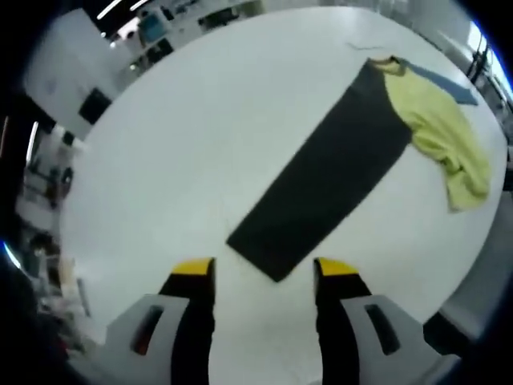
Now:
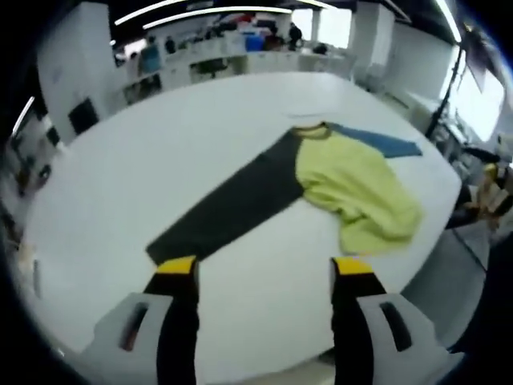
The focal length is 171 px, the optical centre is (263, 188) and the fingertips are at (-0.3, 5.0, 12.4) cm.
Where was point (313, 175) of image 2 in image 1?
[413, 116]
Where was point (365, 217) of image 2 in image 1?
[462, 169]
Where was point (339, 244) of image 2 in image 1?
[447, 199]
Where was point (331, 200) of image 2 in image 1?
[436, 148]
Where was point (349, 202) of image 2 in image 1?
[451, 151]
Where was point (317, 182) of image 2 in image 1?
[420, 125]
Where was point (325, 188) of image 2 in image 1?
[427, 133]
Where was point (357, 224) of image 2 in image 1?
[458, 177]
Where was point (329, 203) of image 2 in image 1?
[435, 151]
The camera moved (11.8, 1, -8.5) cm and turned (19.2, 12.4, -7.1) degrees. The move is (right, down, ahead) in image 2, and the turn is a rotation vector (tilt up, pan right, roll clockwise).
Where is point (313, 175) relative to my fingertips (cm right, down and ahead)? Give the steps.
Same point in image 1: (413, 116)
Lens distortion: too large to triangulate
Estimated depth ≈ 35.4 cm
Right of the camera ≈ 10.7 cm
Down from the camera ≈ -2.8 cm
From the fingertips = (right, down, depth) - fingertips = (10.7, -2.8, 35.4) - (-0.3, 5.0, 12.4) = (11.0, -7.8, 23.0) cm
Would the fingertips close on that exact spot? no
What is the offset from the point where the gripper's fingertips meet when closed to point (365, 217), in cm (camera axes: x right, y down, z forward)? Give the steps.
Same point in image 1: (462, 169)
Lens distortion: too large to triangulate
Estimated depth ≈ 28.3 cm
Right of the camera ≈ 19.6 cm
Down from the camera ≈ 5.7 cm
From the fingertips = (right, down, depth) - fingertips = (19.6, 5.7, 28.3) - (-0.3, 5.0, 12.4) = (19.9, 0.7, 15.9) cm
Would the fingertips close on that exact spot? no
